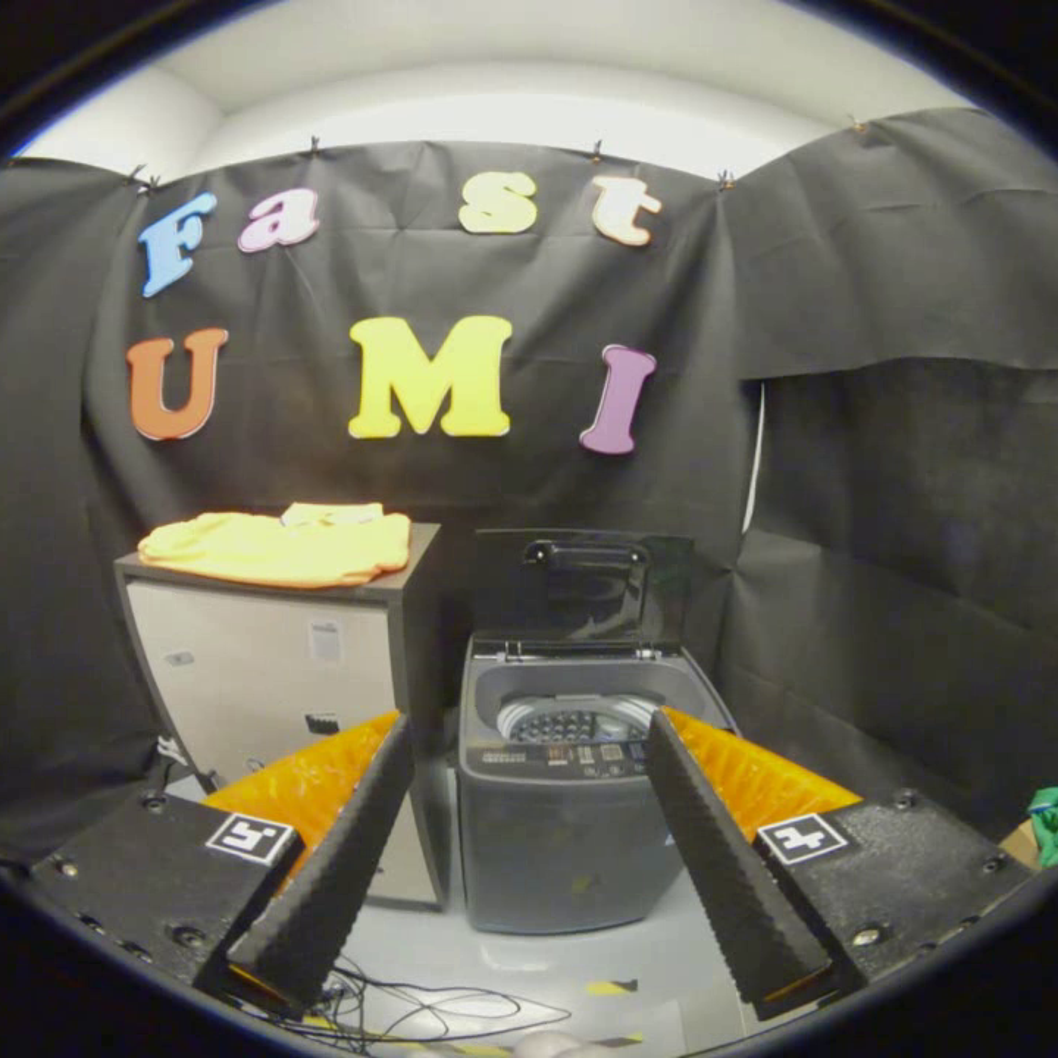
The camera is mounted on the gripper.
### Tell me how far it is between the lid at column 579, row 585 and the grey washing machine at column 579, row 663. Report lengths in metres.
Roughly 0.142 metres

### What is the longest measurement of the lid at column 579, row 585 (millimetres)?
Roughly 337 millimetres

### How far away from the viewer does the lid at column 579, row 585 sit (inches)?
Roughly 28.8 inches

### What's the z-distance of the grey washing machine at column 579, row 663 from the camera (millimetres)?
Roughly 718 millimetres

